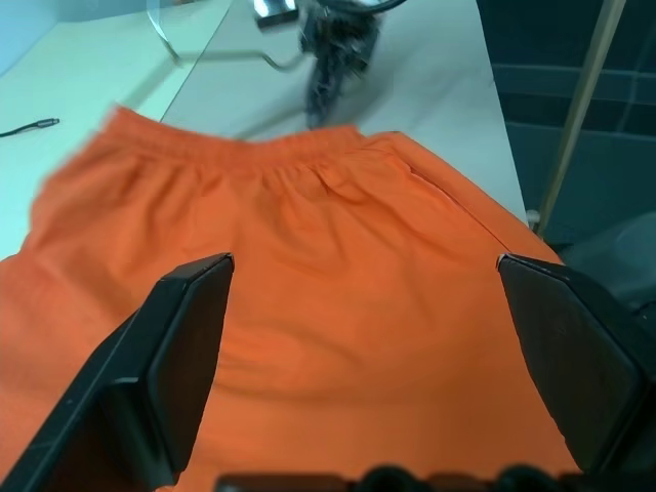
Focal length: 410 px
(1) What's the depth of pixel (421, 330) in this frame?
Solution: 24.1 cm
(2) depth of the fabric at (349, 267)
Solution: 28.2 cm
(3) Find the distance between pixel (262, 166) and the camera.
Solution: 35.6 cm
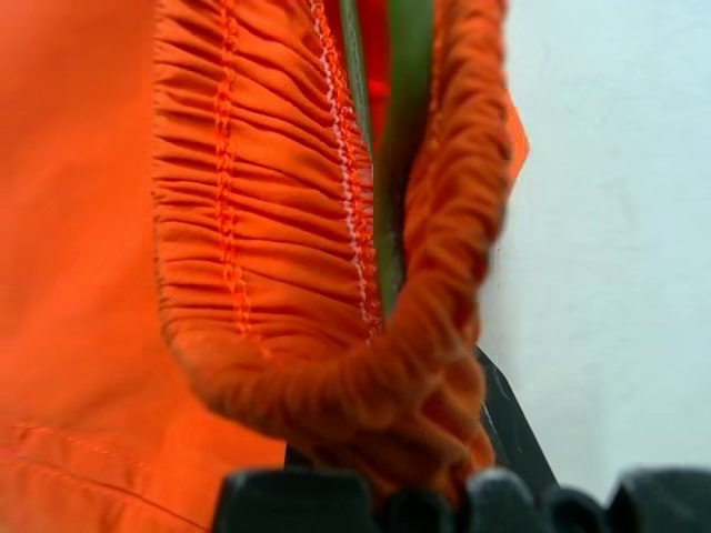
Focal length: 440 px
(4) What's the depth of the gathered elastic at (368, 376) in this frame?
Solution: 7.9 cm
(5) depth of pixel (169, 435)
Solution: 14.1 cm
(6) Find the distance between pixel (252, 91) and the camera.
Solution: 10.2 cm
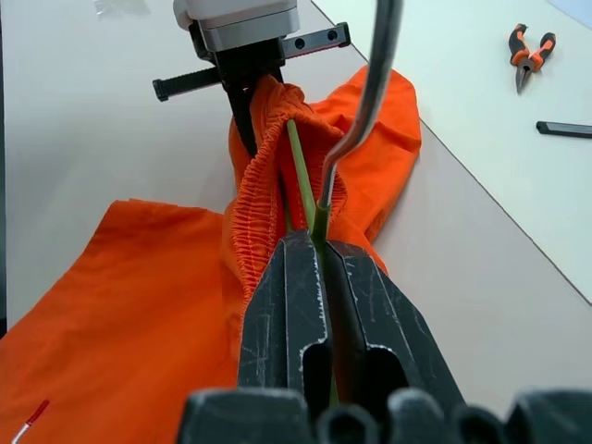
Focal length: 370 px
(7) What's the depth of pixel (104, 407) in this frame?
Solution: 19.8 cm
(8) depth of pixel (500, 247)
Solution: 29.1 cm
(9) Find the distance between pixel (163, 201) and the camera.
Solution: 29.2 cm
